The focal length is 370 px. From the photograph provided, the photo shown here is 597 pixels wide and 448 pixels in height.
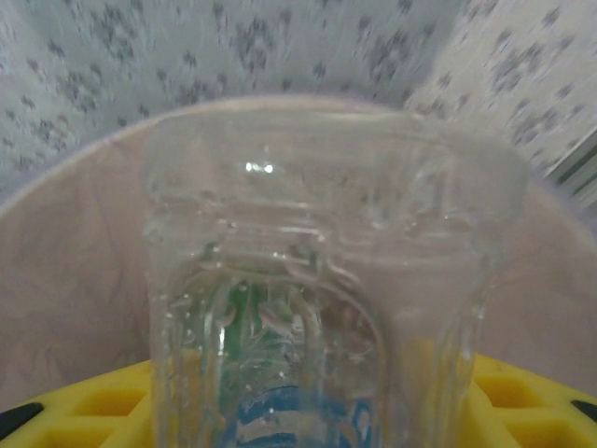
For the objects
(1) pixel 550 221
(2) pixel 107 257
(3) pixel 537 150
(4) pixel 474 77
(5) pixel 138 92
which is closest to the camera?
(1) pixel 550 221

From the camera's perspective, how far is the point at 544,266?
15.8 cm

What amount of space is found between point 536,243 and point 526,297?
3.0 cm

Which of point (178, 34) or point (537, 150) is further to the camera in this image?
point (537, 150)

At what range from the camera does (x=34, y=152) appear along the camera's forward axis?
1.413ft

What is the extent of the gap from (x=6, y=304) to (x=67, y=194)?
0.167ft

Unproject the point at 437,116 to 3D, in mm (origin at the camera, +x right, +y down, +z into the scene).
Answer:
(141, -110, 370)

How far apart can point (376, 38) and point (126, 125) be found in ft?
0.887

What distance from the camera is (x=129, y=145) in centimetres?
16.2

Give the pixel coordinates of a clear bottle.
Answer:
(308, 281)

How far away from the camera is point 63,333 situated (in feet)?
0.610

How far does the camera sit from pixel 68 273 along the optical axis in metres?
0.175

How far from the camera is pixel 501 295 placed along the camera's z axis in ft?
0.618

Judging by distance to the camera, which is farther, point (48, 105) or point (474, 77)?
point (48, 105)

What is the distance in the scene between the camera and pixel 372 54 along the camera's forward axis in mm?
313

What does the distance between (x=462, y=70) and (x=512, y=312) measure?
23.4cm

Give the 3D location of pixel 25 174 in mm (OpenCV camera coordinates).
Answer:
(-354, -65, 465)

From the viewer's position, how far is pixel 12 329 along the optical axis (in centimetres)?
15.5
